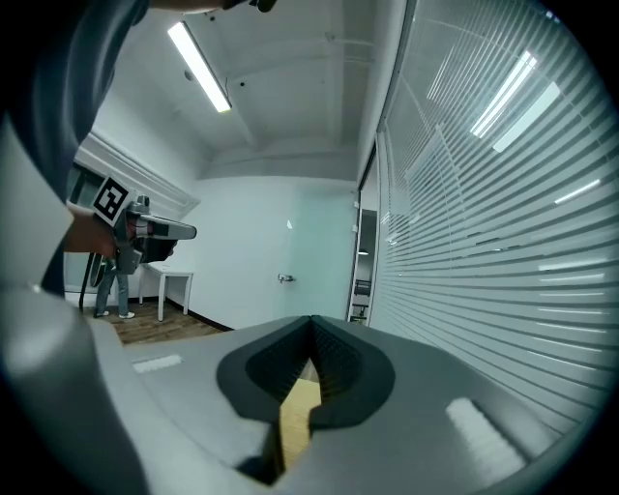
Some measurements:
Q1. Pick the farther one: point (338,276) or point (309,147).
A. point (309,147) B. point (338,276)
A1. A

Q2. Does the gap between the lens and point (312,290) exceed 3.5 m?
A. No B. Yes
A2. A

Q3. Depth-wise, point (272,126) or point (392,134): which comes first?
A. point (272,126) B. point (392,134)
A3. B

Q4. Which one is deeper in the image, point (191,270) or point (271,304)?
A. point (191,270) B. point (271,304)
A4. A

